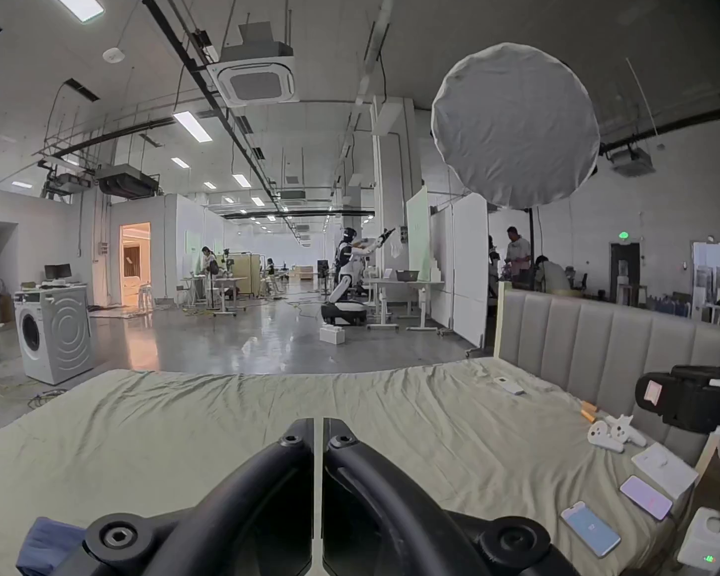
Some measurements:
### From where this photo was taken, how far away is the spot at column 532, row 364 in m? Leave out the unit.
1.08

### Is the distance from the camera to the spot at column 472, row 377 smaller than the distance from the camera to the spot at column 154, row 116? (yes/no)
yes

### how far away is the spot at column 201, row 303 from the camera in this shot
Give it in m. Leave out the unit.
5.92

